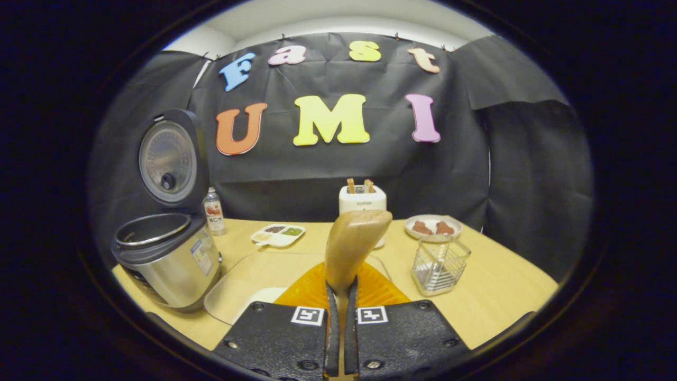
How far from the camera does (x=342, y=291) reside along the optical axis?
9.6 cm

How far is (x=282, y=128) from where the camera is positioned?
2.401ft

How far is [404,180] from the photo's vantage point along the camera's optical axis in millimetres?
785

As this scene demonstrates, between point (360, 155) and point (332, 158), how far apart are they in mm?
133

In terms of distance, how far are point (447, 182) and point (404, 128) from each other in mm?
399

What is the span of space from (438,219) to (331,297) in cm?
63.1

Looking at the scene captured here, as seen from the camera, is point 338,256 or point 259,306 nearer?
point 259,306

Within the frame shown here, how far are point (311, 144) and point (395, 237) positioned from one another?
0.57 metres

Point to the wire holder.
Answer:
(439, 264)

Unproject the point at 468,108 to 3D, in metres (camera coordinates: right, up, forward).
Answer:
(0.796, 0.596, 0.674)

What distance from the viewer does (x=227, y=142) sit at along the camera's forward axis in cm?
70.5

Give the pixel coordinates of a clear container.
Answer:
[238,288]

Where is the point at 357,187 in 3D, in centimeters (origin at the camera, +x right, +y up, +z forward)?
(5.8, 2.3, 50.1)

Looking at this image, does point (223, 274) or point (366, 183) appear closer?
point (223, 274)

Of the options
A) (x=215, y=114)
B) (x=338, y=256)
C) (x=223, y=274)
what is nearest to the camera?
(x=338, y=256)

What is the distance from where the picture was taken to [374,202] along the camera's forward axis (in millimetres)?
417

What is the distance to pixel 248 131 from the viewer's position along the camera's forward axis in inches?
28.03

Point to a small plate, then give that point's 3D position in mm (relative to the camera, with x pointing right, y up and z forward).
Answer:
(432,226), at (345, -136, 544)

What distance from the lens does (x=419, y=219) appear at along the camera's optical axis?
59.7cm

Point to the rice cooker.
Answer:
[166,260]

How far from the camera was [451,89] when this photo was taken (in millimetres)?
672

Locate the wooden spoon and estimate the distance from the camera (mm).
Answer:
(353,243), 91 mm
